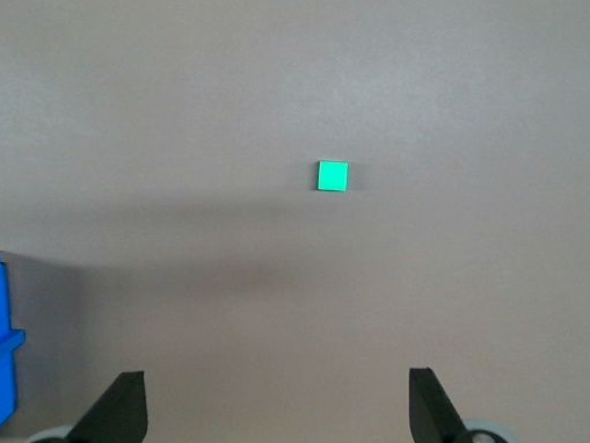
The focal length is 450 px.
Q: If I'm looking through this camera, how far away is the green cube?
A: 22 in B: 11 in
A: A
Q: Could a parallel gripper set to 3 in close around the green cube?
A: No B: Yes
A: B
